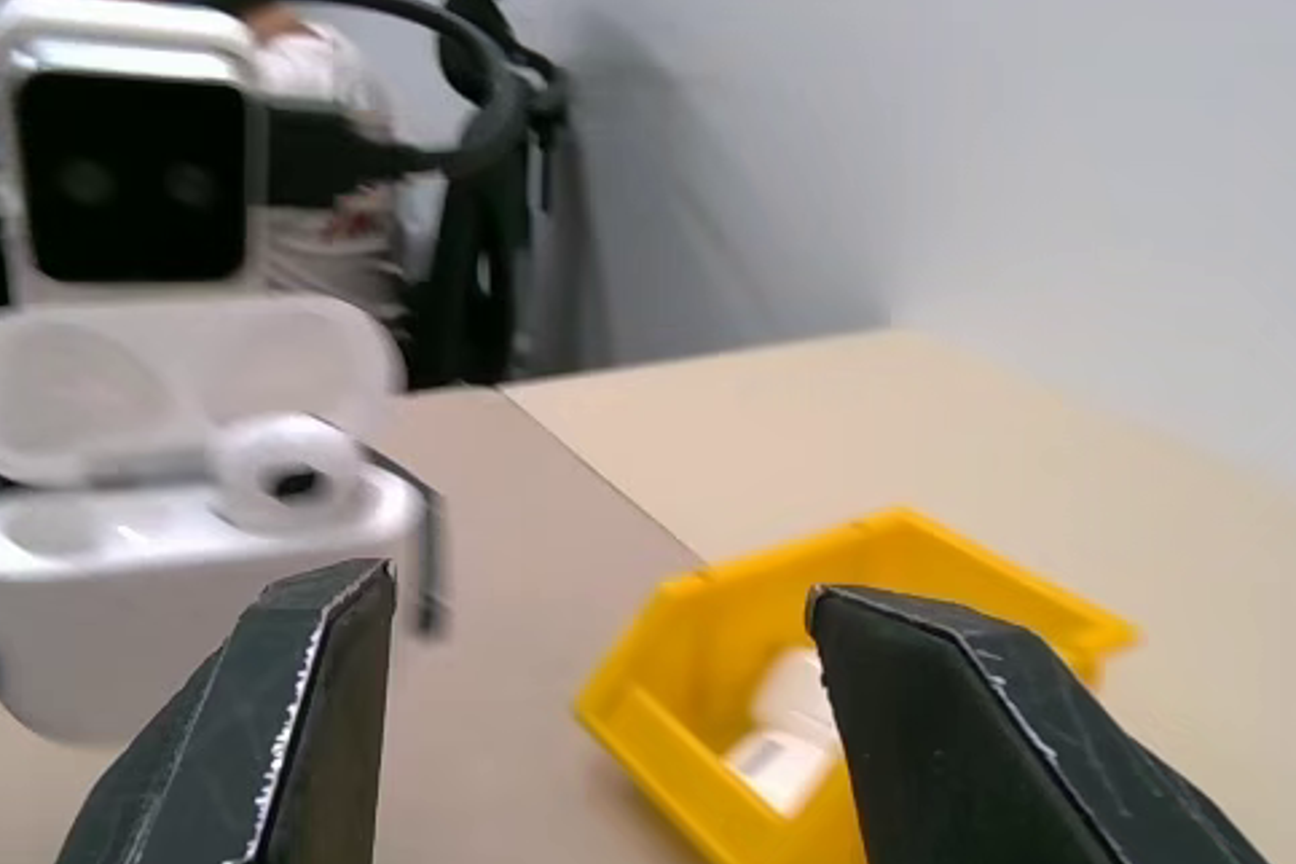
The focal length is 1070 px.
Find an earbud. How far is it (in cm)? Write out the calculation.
Position in the image: (288, 470)
Opposite edges: (216, 481), (362, 463)
Size in the image = sqrt((362 - 216)^2 + (481 - 463)^2) = 147 px
Actual size ≈ 1.9 cm
Depth = focal length * actual size / size in the image = 1070 * 1.9 / 147 = 13.8 cm
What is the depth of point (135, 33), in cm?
18.4
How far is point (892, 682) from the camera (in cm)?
8.6
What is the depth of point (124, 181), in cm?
19.1
